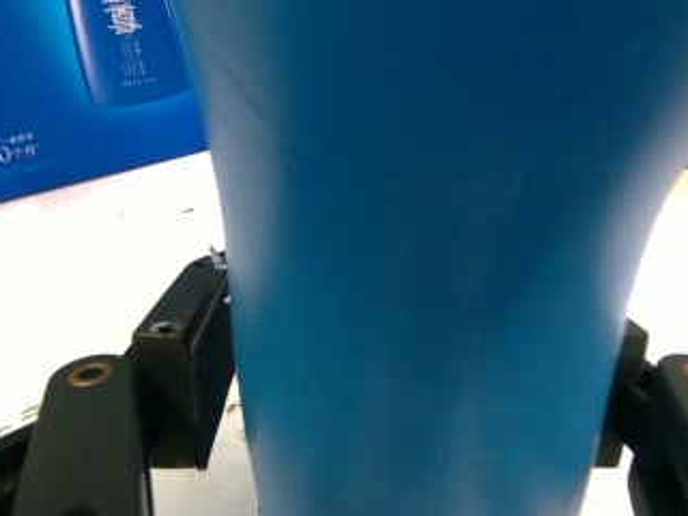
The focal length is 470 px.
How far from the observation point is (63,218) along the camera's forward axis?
278 mm

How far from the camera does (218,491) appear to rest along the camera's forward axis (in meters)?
0.140

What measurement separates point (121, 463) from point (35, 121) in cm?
30.6

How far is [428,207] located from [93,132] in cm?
32.1

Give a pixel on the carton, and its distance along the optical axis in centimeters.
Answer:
[50, 97], 28.1 centimeters

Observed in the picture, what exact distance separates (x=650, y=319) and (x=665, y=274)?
3.7cm

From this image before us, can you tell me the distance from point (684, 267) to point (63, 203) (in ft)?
1.149

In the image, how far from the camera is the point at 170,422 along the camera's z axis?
0.074 m

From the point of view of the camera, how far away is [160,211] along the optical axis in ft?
0.917

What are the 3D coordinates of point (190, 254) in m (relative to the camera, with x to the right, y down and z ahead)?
(-0.081, -0.002, 0.242)

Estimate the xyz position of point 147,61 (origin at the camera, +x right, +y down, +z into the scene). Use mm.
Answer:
(-129, -130, 300)

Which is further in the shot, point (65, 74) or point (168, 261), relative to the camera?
point (65, 74)

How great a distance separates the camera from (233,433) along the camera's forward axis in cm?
15.6

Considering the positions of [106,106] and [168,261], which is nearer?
[168,261]

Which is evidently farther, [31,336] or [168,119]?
[168,119]

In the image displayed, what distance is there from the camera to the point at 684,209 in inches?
10.57

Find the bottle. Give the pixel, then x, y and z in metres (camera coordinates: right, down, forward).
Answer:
(426,246), at (0.008, -0.001, 0.049)

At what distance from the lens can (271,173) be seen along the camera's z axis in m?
0.049

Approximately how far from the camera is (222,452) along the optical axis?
5.91 inches
